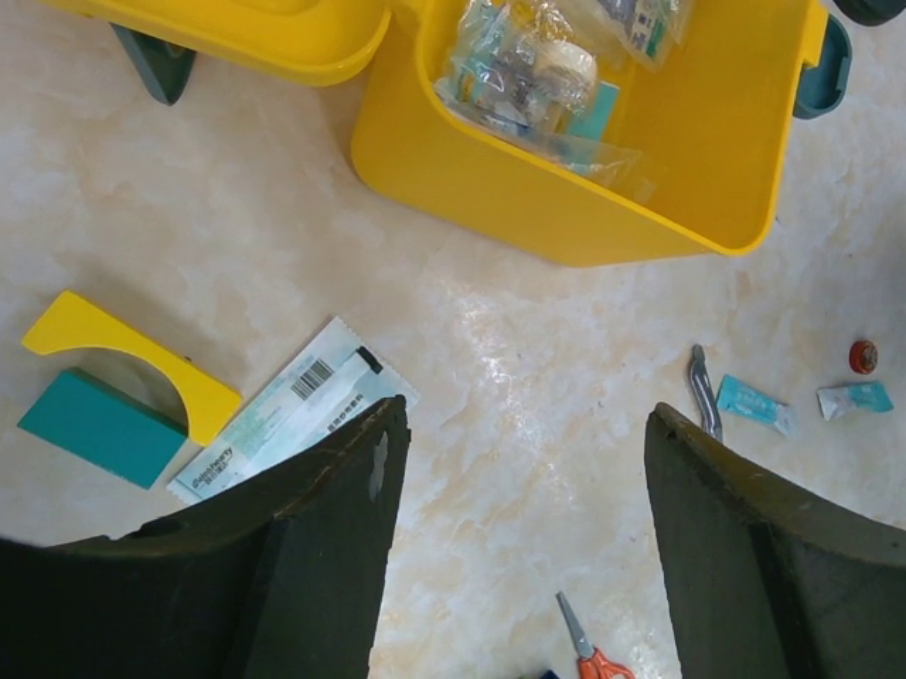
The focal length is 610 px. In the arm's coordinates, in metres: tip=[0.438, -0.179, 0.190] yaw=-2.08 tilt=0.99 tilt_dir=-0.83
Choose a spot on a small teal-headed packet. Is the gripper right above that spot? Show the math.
Small teal-headed packet: pixel (742, 402)
Where the gripper would land: (371, 393)
Gap right in the picture: about 0.248 m
Gap up in the picture: about -0.010 m
Picture right, in the arm's axes = (cos(yaw), sin(yaw)) = (cos(-2.08), sin(-2.08)) = (-0.487, -0.873)
Picture up, in the arm's axes = (-sin(yaw), cos(yaw)) = (0.873, -0.487)
Move = gap right * picture right + gap up * picture up = 0.248 * (-0.487, -0.873) + (-0.010) * (0.873, -0.487) = (-0.130, -0.212) m
Goal = tip + move = (0.438, -0.179) + (-0.130, -0.212) = (0.308, -0.391) m
Distance to move = sqrt((-0.130)^2 + (-0.212)^2) = 0.249 m
Lined up (within 0.02 m)? 0.249 >= 0.02, so no
